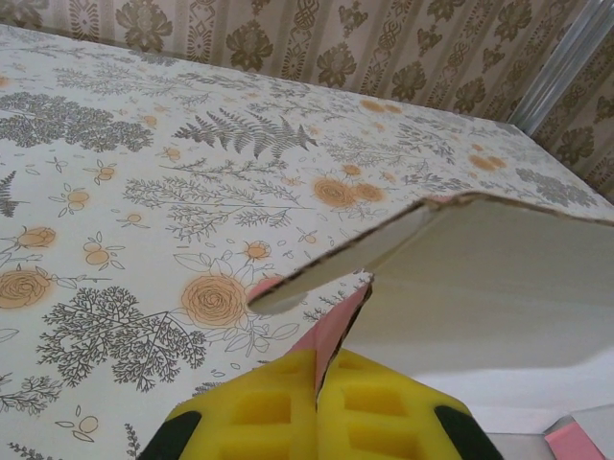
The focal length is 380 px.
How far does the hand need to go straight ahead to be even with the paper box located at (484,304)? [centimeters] roughly 0.8 cm
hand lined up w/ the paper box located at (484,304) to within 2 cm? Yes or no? no
